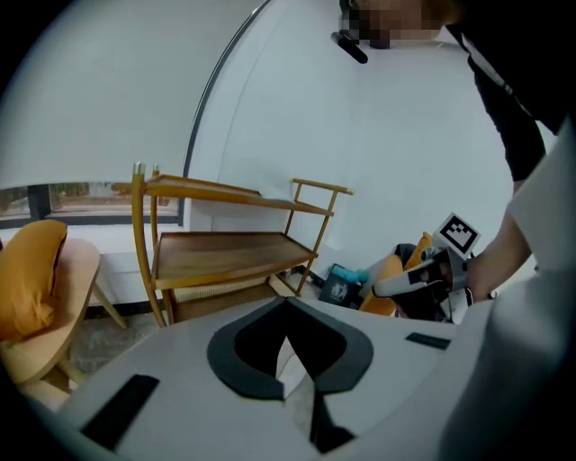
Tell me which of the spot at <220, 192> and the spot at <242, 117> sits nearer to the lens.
spot at <220, 192>
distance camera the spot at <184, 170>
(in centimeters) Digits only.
51.1
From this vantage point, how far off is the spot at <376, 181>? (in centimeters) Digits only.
91.8
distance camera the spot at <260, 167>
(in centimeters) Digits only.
63.7
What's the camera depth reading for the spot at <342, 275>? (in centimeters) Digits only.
89.8
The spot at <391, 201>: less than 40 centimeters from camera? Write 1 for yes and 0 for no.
0
